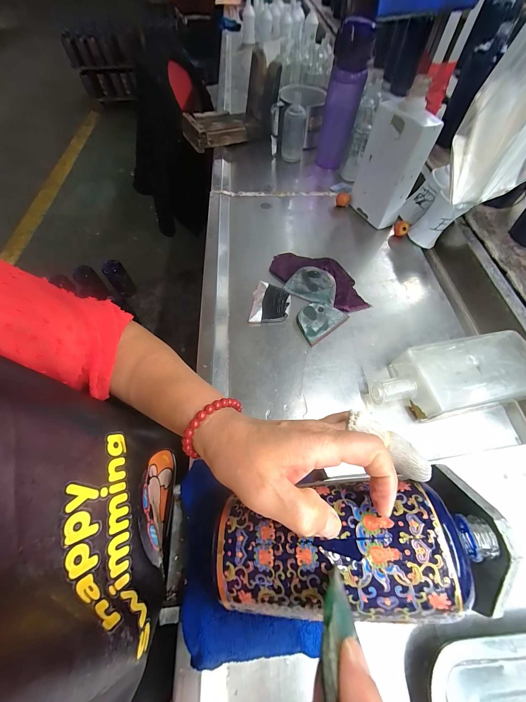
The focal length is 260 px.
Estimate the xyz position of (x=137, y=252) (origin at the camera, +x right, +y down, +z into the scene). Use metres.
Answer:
(-0.742, -0.581, 1.519)

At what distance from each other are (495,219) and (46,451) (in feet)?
2.569

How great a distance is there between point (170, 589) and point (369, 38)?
2.881ft

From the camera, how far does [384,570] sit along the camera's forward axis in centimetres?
15.4

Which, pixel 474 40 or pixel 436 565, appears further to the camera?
pixel 474 40

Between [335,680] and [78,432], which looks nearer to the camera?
[335,680]

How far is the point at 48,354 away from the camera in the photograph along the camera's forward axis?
8.43 inches

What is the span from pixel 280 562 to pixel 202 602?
103mm

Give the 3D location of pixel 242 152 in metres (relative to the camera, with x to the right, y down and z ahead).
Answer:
(-0.053, -0.526, 0.684)

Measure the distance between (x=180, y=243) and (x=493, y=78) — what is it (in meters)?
1.327

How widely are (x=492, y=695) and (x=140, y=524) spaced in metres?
0.330

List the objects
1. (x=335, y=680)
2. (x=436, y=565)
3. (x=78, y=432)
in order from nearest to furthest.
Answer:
1. (x=335, y=680)
2. (x=436, y=565)
3. (x=78, y=432)

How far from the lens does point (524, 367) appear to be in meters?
0.333

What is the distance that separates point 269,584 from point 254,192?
2.182 feet

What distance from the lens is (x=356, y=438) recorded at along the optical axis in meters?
0.168

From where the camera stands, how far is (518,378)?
12.82 inches

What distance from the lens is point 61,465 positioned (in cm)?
17.4

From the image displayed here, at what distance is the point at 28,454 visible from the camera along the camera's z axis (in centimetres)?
15.8

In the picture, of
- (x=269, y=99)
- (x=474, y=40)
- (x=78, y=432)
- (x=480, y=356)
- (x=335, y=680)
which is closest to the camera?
(x=335, y=680)

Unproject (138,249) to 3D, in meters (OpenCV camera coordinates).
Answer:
(-0.730, -0.595, 1.512)

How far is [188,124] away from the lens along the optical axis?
2.096ft

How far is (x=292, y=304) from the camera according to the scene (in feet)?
1.386

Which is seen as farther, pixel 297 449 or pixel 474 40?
pixel 474 40
